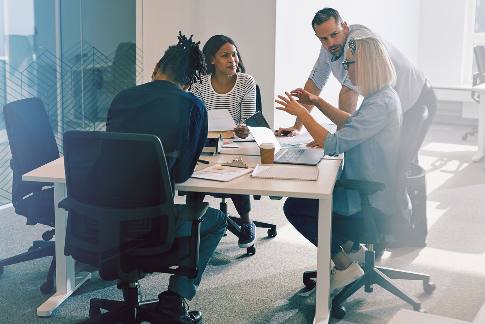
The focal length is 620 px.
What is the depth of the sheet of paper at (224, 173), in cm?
276.2
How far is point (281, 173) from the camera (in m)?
2.768
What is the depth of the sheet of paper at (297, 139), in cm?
348.2
